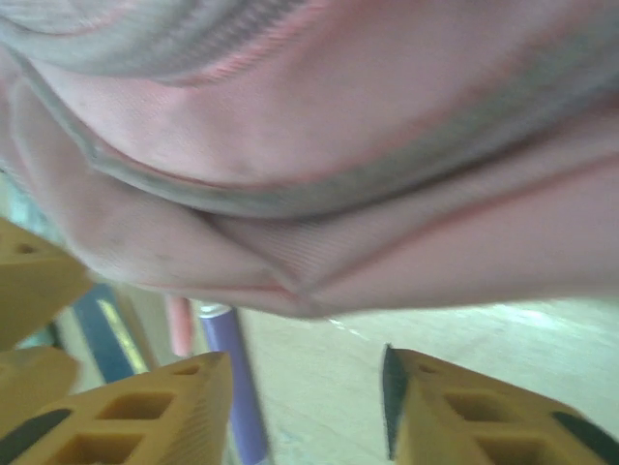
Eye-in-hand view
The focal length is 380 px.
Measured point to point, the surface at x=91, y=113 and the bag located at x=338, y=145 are 5.9 cm apart.
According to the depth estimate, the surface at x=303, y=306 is 6.7 cm from the camera.
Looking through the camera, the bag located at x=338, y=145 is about 6.2 cm away.
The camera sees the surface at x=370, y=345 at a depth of 14.9 cm.
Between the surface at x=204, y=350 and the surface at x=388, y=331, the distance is 12.3 cm.
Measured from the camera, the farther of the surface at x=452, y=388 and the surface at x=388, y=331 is the surface at x=388, y=331.
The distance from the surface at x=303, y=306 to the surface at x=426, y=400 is 2.7 cm.
